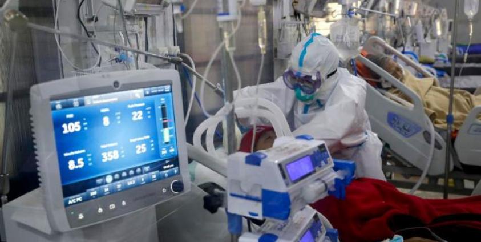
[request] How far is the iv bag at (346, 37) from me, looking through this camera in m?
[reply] 3.40 meters
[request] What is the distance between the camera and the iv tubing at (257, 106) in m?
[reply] 2.12 meters
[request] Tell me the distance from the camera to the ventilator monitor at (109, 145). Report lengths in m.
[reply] 1.63 meters
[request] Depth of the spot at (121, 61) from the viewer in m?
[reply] 2.00 meters
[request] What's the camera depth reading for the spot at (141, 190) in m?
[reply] 1.70 meters
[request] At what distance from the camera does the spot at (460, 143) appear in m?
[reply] 3.61 meters
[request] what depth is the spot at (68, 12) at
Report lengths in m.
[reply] 2.28 meters
